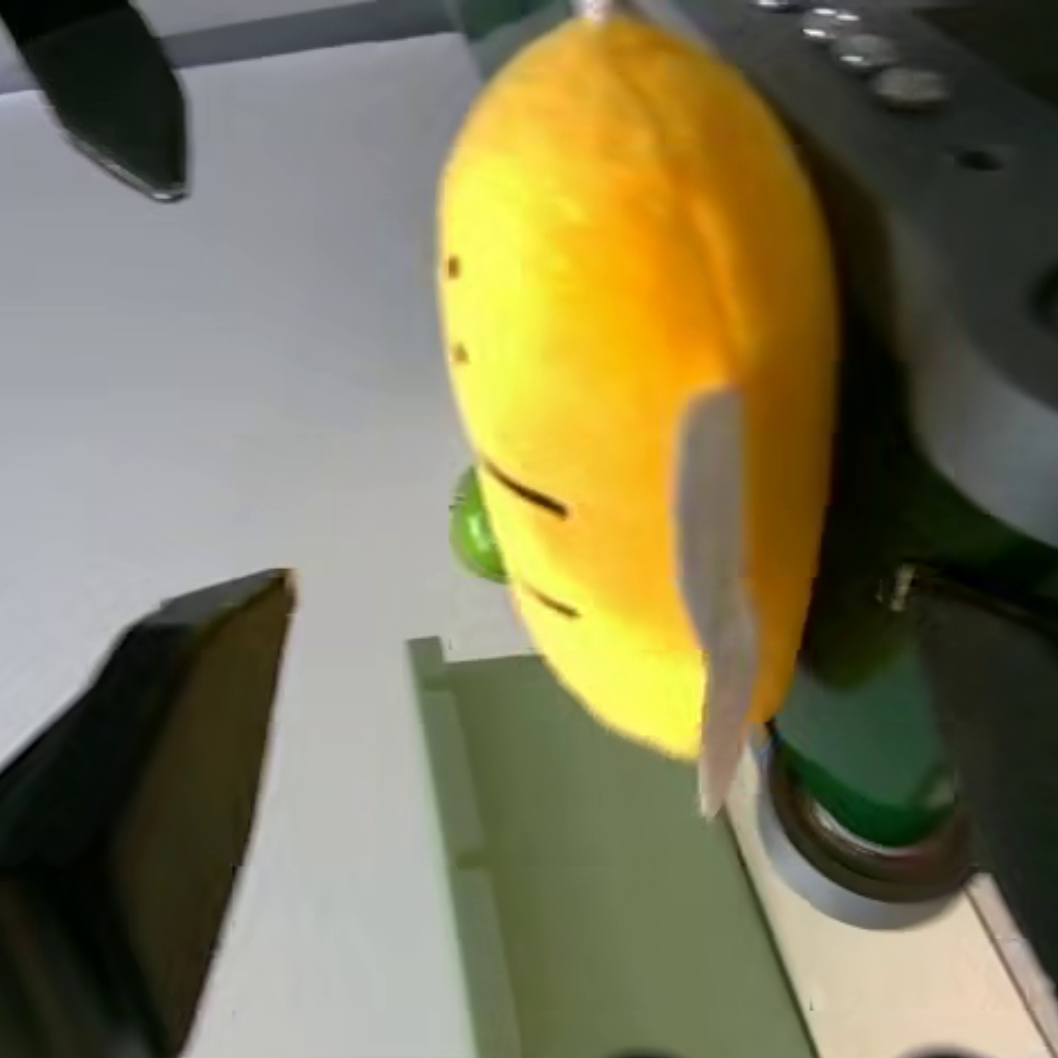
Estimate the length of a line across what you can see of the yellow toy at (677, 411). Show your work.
Actual size ≈ 4.1 cm
Opposite edges: (470, 434), (833, 394)
Size in the image = √((833 - 470)² + (434 - 394)²) = 365 px
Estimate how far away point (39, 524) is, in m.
0.666
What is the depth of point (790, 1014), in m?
0.427
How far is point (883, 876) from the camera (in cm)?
15.1
